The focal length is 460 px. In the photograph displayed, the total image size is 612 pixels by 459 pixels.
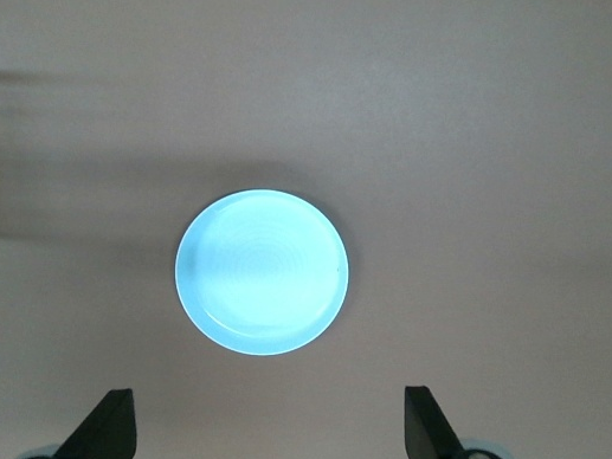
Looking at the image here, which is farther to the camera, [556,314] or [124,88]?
[556,314]

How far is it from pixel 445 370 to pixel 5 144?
539 mm

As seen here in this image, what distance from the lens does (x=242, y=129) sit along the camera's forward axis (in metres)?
0.469

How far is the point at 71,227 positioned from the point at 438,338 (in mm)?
424

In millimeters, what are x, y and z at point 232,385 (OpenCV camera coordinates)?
(-85, 180, 527)

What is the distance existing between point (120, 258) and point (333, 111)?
0.275 meters

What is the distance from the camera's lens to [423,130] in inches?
18.79

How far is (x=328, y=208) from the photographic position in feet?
1.610

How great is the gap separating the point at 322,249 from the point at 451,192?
0.151m

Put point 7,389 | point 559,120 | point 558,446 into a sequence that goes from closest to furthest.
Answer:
point 559,120, point 7,389, point 558,446

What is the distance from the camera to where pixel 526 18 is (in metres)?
0.458

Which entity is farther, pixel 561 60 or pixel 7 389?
pixel 7 389

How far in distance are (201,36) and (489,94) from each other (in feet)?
0.975

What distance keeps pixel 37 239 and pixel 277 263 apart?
25.7 centimetres

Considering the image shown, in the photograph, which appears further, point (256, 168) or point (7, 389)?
point (7, 389)

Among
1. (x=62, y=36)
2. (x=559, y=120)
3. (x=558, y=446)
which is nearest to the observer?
(x=62, y=36)

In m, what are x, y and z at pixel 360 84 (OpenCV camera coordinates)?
(0.055, -0.147, 0.465)

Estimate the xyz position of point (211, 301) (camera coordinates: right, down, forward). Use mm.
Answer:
(-104, 79, 503)

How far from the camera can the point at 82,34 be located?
442 mm

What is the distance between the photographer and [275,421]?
540 millimetres

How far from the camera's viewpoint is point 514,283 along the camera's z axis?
0.517m

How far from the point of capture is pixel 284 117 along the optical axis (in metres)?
0.468

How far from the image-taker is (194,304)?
49.7cm
